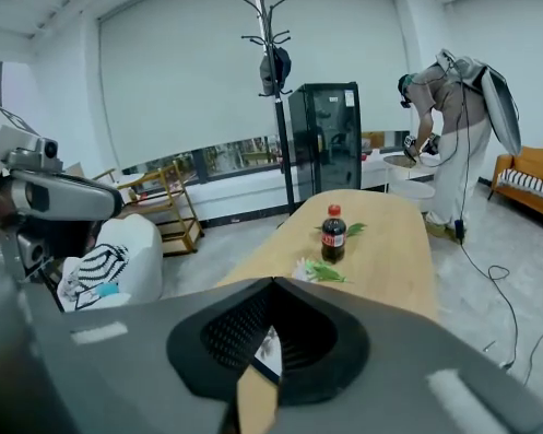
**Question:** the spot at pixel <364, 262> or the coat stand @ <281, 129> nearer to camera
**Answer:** the spot at pixel <364, 262>

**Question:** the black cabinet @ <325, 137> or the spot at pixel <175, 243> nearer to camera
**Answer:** the black cabinet @ <325, 137>

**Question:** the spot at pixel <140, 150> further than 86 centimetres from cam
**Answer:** yes

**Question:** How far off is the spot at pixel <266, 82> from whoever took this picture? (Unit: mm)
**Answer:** 901 millimetres

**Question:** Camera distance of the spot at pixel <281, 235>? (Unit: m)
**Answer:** 0.599 metres

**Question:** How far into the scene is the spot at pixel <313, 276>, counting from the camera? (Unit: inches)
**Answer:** 15.1 inches

